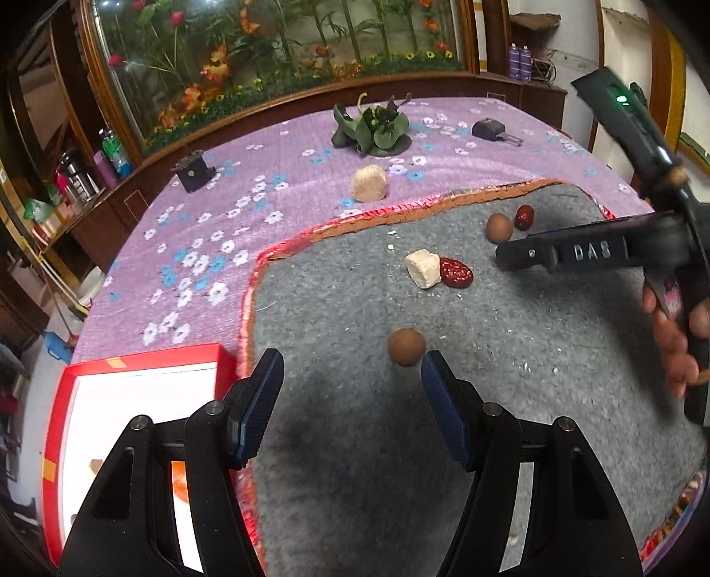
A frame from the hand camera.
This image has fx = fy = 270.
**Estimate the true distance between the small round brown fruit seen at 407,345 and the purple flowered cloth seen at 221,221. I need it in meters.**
About 0.293 meters, straight-line.

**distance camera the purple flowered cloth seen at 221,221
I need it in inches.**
Maybe 12.8 inches.

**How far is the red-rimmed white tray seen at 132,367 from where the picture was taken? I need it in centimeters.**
Estimated at 18.2 centimeters.

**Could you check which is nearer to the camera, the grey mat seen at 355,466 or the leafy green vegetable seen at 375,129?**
Should be the grey mat.

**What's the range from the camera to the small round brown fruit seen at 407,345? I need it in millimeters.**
About 152 millimeters.

